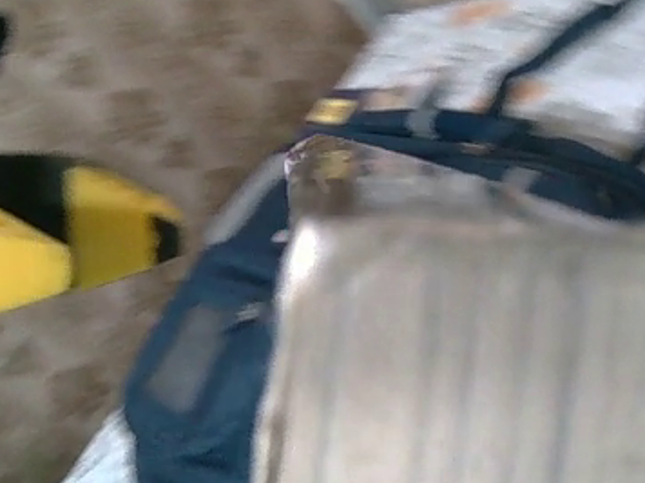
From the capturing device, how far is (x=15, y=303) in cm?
23.9

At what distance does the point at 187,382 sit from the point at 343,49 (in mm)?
567

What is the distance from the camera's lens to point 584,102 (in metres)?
0.542

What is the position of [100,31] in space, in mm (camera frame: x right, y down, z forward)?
(-233, -223, 790)

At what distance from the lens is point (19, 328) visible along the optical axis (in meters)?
0.786

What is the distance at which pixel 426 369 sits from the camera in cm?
4.5

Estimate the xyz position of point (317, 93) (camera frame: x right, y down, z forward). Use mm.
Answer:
(-3, -192, 933)

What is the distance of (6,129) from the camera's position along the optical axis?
756mm

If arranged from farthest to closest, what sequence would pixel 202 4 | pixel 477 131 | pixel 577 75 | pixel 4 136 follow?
pixel 202 4 > pixel 4 136 > pixel 577 75 > pixel 477 131

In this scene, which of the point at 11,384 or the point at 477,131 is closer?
the point at 477,131

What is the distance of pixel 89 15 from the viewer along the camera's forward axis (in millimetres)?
783

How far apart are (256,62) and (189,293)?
1.290 feet

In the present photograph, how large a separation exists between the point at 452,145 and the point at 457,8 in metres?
0.347

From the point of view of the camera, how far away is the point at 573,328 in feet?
0.145

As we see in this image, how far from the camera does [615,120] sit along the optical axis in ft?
1.654

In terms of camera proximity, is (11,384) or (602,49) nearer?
(602,49)

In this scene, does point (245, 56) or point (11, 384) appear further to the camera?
point (245, 56)

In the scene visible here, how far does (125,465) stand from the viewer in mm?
695

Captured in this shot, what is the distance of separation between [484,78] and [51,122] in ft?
1.475

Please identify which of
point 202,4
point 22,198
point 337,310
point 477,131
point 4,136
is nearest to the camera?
point 337,310

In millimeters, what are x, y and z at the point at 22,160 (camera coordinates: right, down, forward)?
(-130, -35, 326)

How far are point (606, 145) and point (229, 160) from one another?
1.641ft
